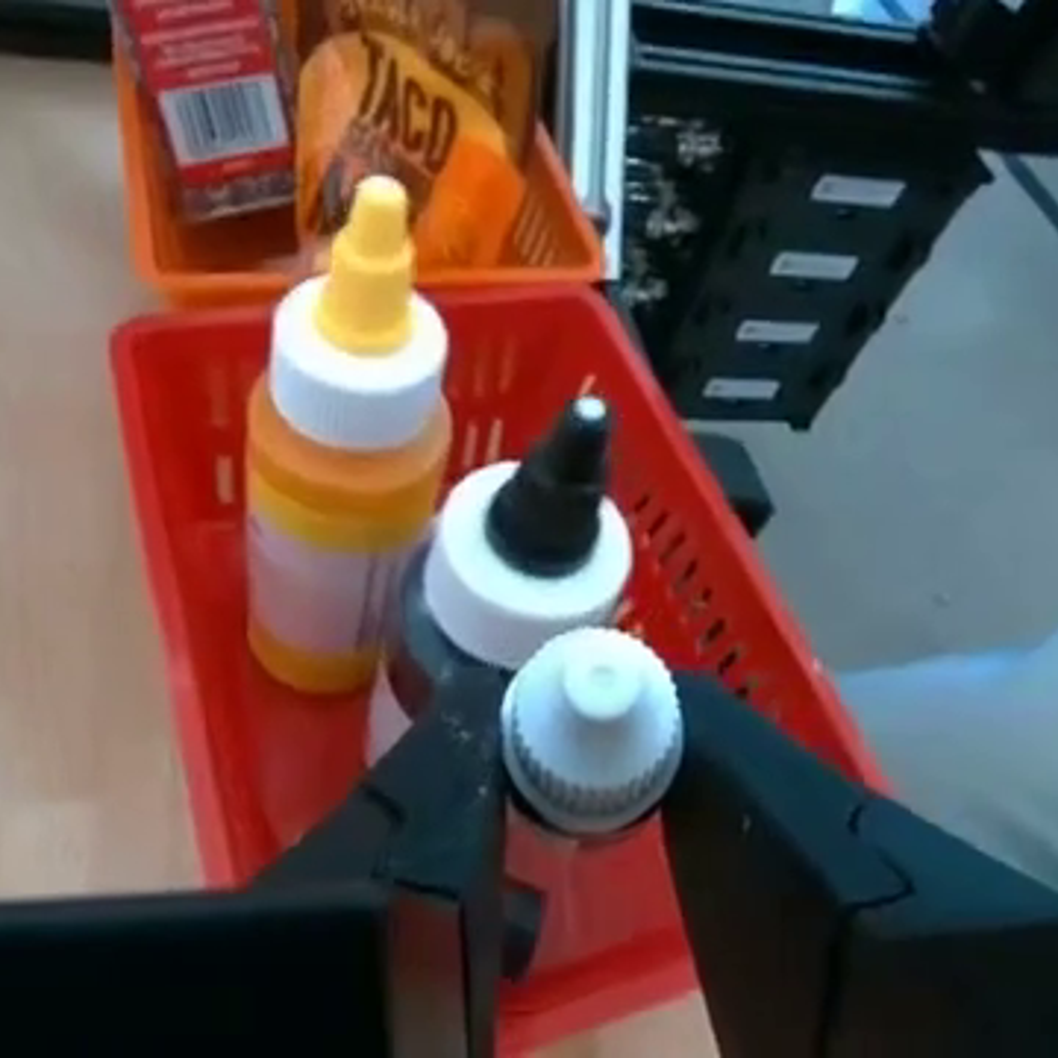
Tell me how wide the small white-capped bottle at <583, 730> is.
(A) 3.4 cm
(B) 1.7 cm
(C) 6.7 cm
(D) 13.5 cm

B

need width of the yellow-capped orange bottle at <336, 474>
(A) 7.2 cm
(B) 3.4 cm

B

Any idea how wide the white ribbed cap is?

1.7 cm

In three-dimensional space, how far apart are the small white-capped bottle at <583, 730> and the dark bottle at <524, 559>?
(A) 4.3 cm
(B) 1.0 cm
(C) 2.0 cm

A

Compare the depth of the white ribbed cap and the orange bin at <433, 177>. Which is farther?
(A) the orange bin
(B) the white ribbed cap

A

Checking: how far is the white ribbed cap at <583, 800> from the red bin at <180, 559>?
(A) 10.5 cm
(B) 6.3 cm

A

